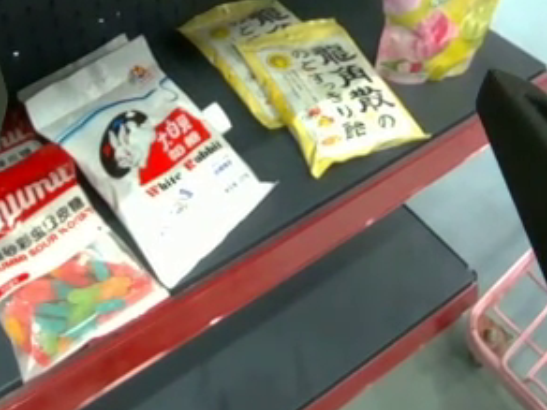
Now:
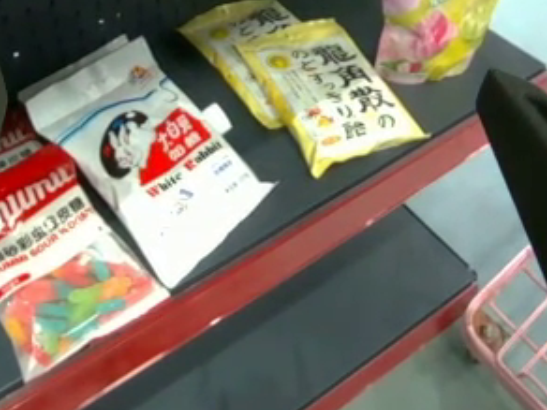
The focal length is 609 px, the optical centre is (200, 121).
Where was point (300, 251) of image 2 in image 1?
[300, 251]
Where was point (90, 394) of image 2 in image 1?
[89, 393]
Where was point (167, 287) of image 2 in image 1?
[167, 287]
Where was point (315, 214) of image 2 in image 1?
[315, 214]
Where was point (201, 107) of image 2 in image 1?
[201, 107]
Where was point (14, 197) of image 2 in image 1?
[13, 196]
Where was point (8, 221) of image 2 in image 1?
[7, 221]
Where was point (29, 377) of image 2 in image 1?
[27, 377]
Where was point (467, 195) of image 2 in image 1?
[468, 196]
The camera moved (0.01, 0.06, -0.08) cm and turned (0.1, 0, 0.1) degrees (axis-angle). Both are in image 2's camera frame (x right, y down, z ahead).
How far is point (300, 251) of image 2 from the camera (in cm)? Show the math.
Match in image 1: (300, 251)
Lens distortion: small
With the camera's turn undone = (300, 251) rotated by (-0.1, 0, -0.1) degrees = (300, 252)
Parallax in y = 252 − 251 = 1 px, too small to triangulate
Depth ≈ 57.2 cm
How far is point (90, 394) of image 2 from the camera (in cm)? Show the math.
Match in image 1: (89, 393)
Lens distortion: small
With the camera's turn undone = (89, 393) rotated by (-0.1, 0, -0.1) degrees = (89, 394)
Parallax in x = 89 − 90 = -1 px, too small to triangulate
Depth ≈ 49.0 cm
